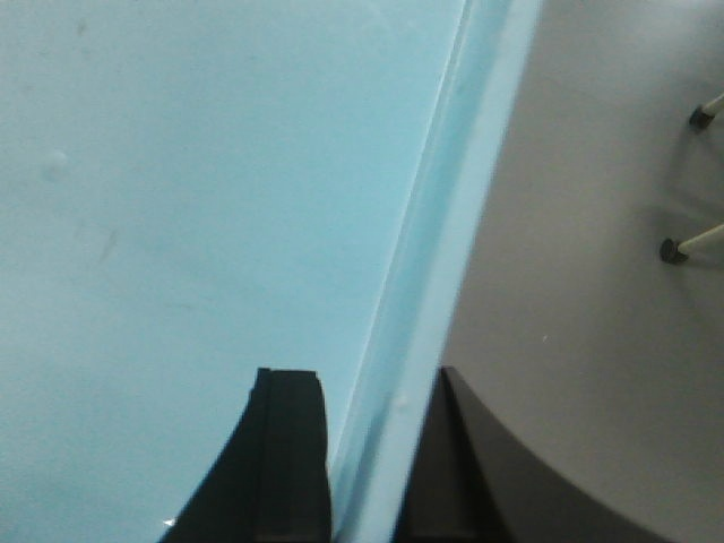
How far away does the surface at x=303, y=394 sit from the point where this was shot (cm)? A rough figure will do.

10 cm

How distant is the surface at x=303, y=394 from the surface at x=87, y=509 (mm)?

152 mm

